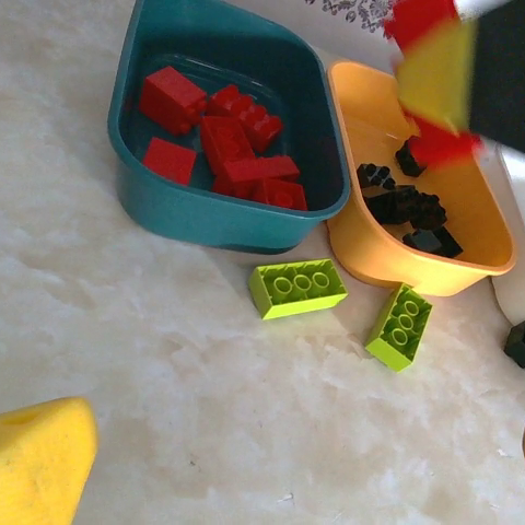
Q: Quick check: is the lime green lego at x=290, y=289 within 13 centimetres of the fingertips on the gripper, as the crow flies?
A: Nope
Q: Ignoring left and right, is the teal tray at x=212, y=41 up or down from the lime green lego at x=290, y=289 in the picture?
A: up
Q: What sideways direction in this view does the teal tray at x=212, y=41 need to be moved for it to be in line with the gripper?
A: right
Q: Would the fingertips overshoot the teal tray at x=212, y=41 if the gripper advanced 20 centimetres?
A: Nope
